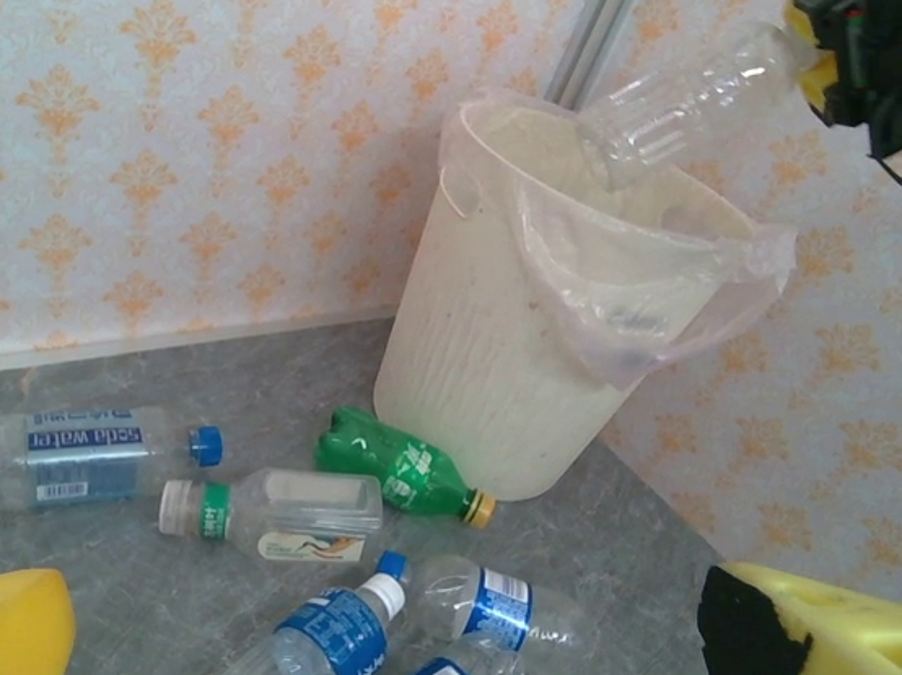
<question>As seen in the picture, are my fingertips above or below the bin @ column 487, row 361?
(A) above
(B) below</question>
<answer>(B) below</answer>
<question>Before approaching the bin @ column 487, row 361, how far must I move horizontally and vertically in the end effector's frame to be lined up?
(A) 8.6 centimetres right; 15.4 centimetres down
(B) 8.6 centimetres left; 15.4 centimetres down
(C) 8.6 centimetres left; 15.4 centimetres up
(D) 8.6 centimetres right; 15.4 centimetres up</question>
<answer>(A) 8.6 centimetres right; 15.4 centimetres down</answer>
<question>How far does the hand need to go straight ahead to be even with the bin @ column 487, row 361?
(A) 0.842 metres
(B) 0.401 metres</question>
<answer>(B) 0.401 metres</answer>
